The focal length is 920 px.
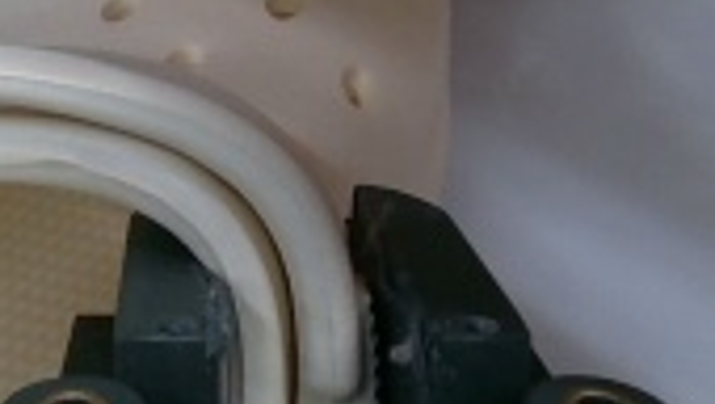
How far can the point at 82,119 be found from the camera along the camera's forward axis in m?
0.090

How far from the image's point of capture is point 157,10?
152 mm

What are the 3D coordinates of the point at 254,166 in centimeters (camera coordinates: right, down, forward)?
(-1.0, -0.3, 8.9)

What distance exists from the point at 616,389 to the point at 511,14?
0.636ft

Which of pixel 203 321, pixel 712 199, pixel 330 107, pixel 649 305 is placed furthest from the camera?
pixel 712 199

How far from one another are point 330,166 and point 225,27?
3.1 cm

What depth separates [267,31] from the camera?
0.150 meters

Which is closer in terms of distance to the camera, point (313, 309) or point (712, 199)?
point (313, 309)

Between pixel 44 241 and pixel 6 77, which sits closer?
pixel 6 77

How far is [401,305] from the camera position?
84mm

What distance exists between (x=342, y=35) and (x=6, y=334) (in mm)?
75

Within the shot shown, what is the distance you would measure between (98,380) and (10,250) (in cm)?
8.9

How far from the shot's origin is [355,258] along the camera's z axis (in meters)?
0.102

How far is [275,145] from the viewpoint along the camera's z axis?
91 mm

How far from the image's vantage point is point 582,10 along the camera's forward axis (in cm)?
26.5

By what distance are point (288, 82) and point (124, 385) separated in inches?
3.07

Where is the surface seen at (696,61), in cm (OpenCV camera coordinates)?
(8.8, -3.7, 25.9)

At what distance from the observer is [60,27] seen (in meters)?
0.153

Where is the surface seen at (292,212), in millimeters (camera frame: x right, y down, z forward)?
(-7, 1, 90)

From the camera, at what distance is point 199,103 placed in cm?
8.9

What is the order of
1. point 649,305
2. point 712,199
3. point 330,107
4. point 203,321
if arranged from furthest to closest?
point 712,199, point 649,305, point 330,107, point 203,321

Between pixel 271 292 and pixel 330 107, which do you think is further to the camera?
pixel 330 107

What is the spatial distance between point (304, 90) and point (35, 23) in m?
0.051
